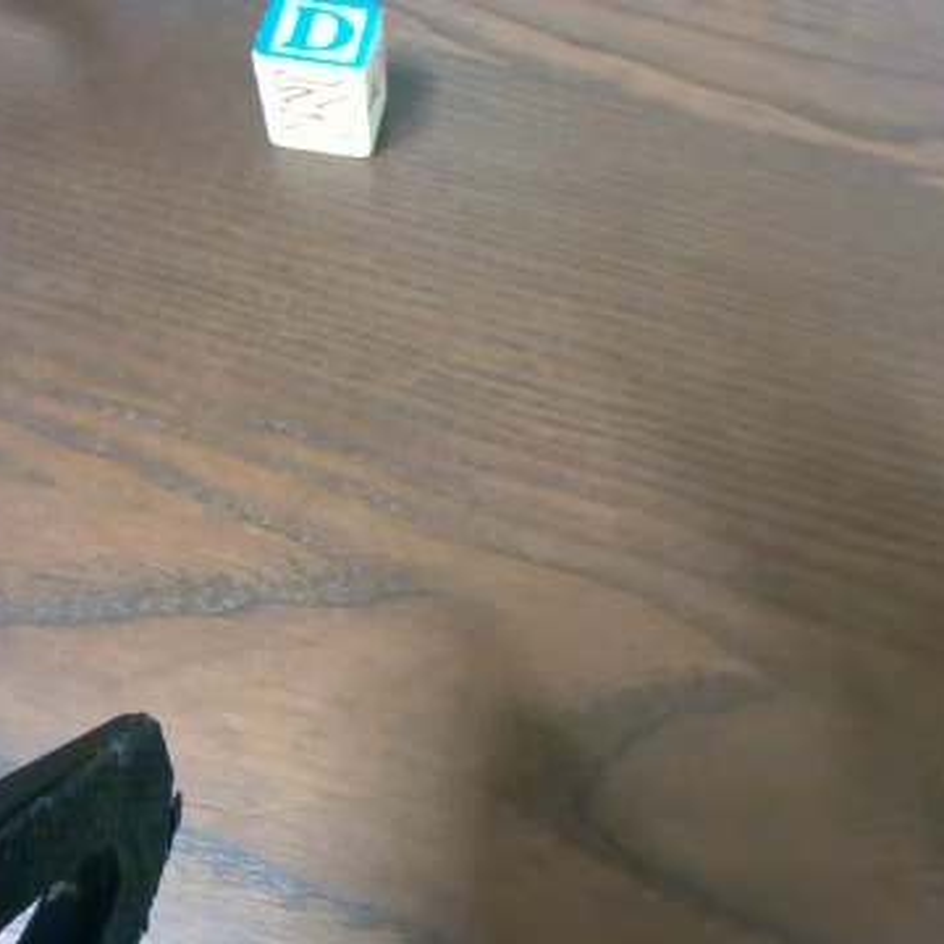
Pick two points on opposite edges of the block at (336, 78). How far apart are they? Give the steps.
Real size ~ 3.3 cm
Endpoints: (258, 78), (384, 78)
Size in the image = 384 - 258 = 126 px
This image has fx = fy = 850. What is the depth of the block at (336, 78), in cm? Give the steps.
Distance = focal length * real size / size in the image = 850 * 3.3 / 126 = 22.3 cm
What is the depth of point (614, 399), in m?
0.221
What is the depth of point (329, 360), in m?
0.215
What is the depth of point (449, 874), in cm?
16.4
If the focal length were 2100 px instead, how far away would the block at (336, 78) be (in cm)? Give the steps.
Distance = focal length * real size / size in the image = 2100 * 3.3 / 126 = 55.0 cm
